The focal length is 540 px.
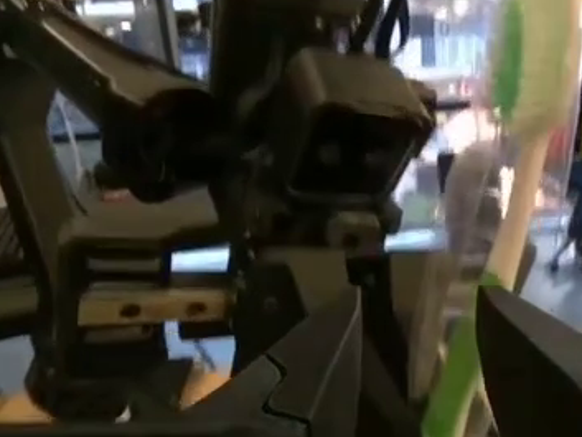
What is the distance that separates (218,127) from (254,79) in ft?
0.11

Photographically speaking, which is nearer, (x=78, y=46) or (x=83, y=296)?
(x=83, y=296)

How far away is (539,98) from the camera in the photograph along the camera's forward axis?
0.329ft

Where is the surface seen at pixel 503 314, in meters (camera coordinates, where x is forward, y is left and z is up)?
(0.084, -0.035, -0.016)

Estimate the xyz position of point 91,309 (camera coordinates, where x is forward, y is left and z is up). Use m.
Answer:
(0.171, 0.058, -0.027)

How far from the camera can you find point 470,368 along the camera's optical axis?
0.12 meters

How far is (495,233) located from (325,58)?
10.8 centimetres

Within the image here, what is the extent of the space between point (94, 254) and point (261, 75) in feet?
0.36

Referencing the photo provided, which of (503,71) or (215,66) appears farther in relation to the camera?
(215,66)

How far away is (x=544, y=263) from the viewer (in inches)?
114.83

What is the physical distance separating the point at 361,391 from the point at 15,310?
78.8 cm

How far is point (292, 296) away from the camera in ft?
0.56

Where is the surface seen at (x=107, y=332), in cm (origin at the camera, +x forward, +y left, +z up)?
(18.6, 5.9, -3.7)

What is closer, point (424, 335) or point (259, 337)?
point (424, 335)

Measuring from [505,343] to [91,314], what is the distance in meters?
0.13

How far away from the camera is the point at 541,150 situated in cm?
10.5

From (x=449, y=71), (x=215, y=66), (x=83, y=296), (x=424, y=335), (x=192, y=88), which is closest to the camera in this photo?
(x=424, y=335)

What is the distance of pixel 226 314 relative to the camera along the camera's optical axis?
188 millimetres

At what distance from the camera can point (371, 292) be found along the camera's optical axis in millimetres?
188

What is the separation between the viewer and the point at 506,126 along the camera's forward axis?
0.351 feet

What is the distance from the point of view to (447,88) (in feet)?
11.13

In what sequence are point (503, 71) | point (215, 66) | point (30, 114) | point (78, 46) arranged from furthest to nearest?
point (30, 114) → point (78, 46) → point (215, 66) → point (503, 71)
